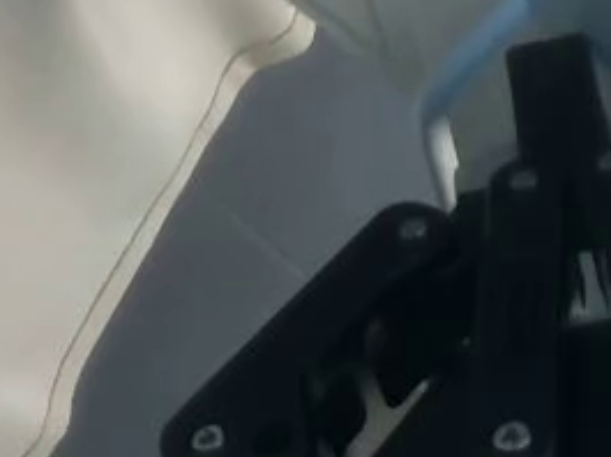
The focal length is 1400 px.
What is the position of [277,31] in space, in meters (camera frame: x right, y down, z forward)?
(-0.014, -0.099, 0.713)

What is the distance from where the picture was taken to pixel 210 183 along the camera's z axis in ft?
5.02

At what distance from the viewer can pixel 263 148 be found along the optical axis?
4.862ft

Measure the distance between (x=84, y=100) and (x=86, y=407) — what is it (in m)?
1.05

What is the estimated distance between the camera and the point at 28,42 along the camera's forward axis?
611mm

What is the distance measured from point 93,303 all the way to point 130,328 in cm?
85.1

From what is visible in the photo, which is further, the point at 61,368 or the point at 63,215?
the point at 61,368

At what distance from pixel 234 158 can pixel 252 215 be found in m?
0.07

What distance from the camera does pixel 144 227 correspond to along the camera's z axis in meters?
0.75

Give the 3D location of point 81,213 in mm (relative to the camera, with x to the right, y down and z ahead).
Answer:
(-112, -7, 710)

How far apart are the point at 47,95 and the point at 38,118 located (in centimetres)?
1.3

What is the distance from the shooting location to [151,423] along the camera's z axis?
1.61 m

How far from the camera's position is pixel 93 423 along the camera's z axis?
1656mm

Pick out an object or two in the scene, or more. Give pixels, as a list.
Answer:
- pale handle (443, 118)

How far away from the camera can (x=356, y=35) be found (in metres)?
0.48

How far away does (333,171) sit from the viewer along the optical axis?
1.44 metres
